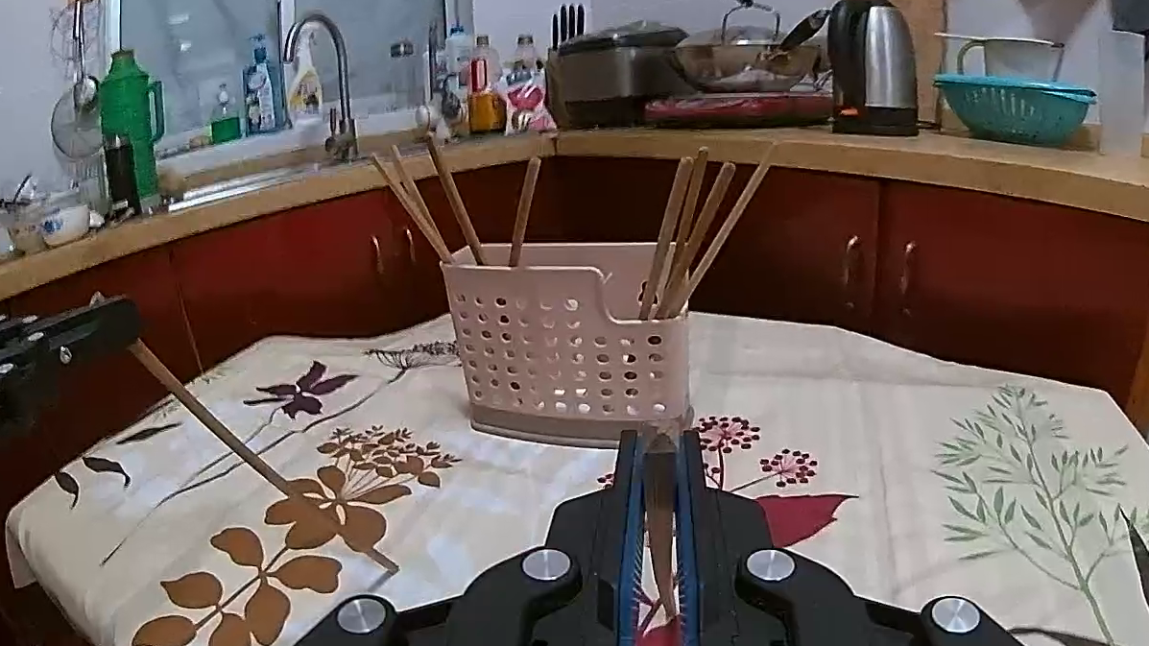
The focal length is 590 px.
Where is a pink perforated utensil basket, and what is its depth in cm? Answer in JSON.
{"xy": [561, 362], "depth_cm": 43.4}
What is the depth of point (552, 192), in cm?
122.3
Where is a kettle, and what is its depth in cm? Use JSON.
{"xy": [870, 45], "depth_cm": 81.5}
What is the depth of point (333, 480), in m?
0.40
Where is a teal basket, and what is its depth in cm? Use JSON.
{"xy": [1019, 110], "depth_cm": 78.5}
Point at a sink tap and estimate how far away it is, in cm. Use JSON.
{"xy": [342, 145], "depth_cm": 124.6}
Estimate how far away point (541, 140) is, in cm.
116.5
